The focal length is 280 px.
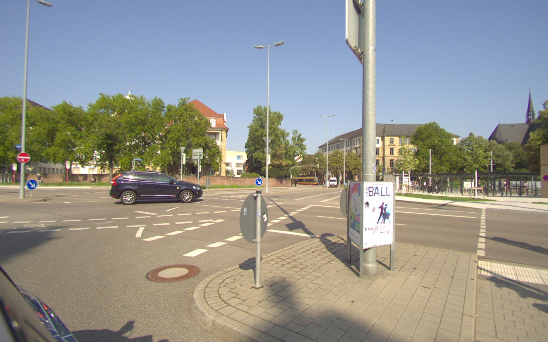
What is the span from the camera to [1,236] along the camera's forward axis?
278 inches

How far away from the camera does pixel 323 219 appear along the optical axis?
9.97 meters

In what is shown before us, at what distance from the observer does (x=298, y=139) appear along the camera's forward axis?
78.6m

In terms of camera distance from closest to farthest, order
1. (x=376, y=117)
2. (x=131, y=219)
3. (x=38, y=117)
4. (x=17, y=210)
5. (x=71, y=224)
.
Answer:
(x=376, y=117) → (x=71, y=224) → (x=131, y=219) → (x=17, y=210) → (x=38, y=117)

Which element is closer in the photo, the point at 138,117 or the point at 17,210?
the point at 17,210

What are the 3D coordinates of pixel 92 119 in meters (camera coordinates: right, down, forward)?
(-35.48, -9.86, 56.98)

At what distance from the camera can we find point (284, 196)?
70.0ft

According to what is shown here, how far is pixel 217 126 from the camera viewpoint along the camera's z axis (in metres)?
78.2

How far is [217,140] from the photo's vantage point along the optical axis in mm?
77982

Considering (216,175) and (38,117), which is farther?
(216,175)

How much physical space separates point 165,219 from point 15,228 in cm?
407

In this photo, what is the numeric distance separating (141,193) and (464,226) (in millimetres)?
13493

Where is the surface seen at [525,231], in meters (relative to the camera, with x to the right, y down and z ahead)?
(6.72, 1.59, 7.50)

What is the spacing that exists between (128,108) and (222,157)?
21.6 m

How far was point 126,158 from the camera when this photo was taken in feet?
193

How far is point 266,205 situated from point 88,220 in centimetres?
747

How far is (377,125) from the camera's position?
3.94 metres

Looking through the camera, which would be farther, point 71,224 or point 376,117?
point 71,224

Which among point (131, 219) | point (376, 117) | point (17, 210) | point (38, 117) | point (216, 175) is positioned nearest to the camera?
point (376, 117)

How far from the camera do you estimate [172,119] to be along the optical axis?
61.6 meters

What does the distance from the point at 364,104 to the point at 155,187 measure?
12.7 metres

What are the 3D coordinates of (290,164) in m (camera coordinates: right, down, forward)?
(5.43, -1.38, 73.12)

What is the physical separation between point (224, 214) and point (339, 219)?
4.28 m
